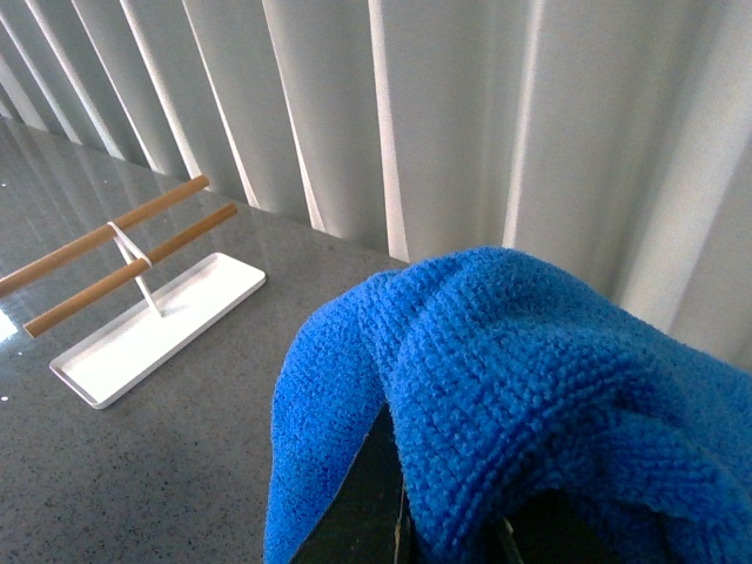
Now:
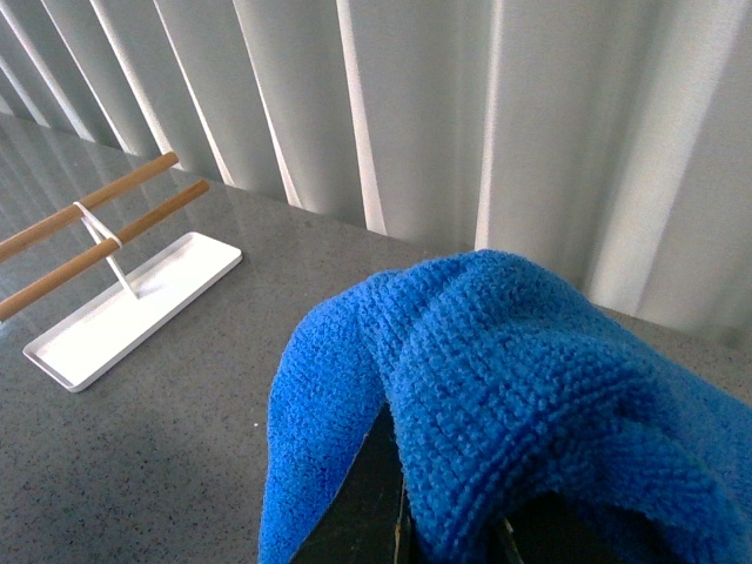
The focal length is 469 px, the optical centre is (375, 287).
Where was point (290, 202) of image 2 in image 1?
[314, 226]
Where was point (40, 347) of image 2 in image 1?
[66, 362]
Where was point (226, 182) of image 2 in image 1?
[251, 204]
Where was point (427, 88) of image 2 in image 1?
[456, 121]
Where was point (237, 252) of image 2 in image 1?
[261, 274]
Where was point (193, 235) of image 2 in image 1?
[218, 256]
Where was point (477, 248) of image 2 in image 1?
hidden
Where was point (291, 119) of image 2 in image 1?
[320, 146]
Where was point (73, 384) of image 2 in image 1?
[97, 401]
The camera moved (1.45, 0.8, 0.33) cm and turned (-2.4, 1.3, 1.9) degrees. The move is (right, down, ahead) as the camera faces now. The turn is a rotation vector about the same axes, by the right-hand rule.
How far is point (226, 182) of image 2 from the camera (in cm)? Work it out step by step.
In image 1: (251, 204)
Lens distortion: small
Without the rotation = (251, 204) rotated by (2.4, -1.3, -1.9) degrees = (235, 187)
Shift in x = 235 - 226 = 9 px, too small to triangulate
Depth ~ 80.0 cm
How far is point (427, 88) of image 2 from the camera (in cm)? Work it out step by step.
In image 1: (456, 121)
Lens distortion: small
Without the rotation = (456, 121) rotated by (2.4, -1.3, -1.9) degrees = (440, 97)
Shift in x = 440 - 427 = 13 px
Pixels from centre = 440 - 375 = 65 px
Depth = (focal length * move right - pixels from centre * move ahead) / shift = (469 * 1.45 - 65 * 0.33) / 13 = (680.05 - 21.45) / 13 = 658.6 / 13 = 50.7 cm
